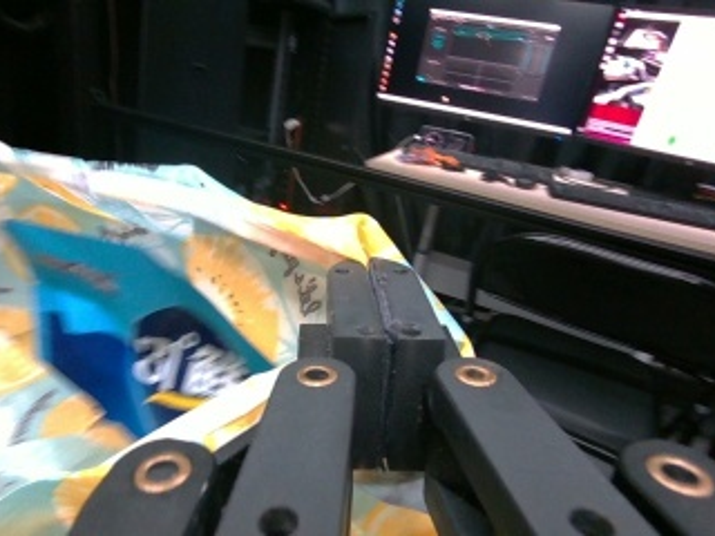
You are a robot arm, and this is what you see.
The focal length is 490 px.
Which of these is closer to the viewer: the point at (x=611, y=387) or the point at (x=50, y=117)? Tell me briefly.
That would be the point at (x=611, y=387).
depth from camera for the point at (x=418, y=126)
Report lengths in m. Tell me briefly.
That's 1.8 m.
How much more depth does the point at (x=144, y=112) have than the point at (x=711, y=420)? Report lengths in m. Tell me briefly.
That's about 0.4 m.
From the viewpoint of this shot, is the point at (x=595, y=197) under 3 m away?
Yes.
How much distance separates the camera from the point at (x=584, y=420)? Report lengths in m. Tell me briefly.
It's 0.9 m away.
